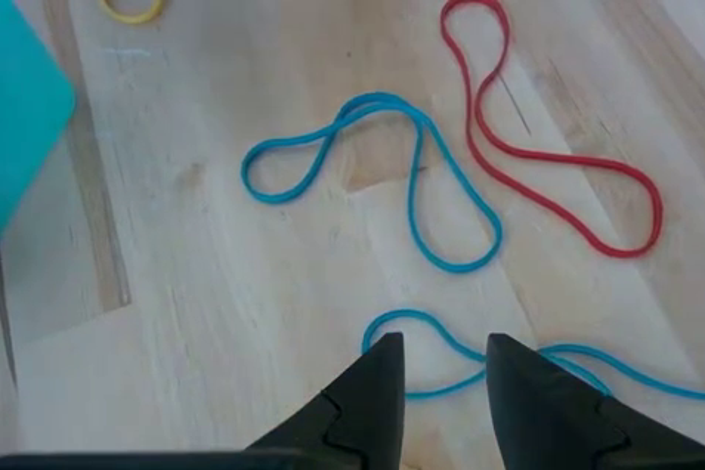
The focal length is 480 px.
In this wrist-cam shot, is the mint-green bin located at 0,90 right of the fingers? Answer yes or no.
No

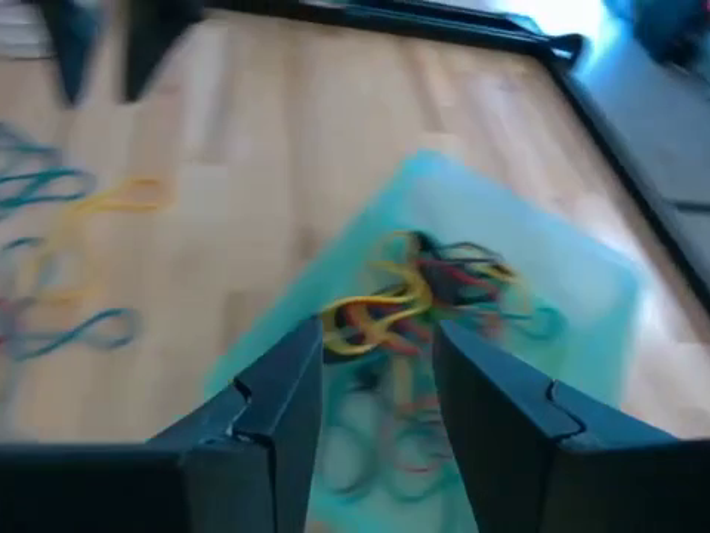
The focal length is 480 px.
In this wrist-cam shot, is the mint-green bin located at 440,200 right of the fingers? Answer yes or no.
Yes

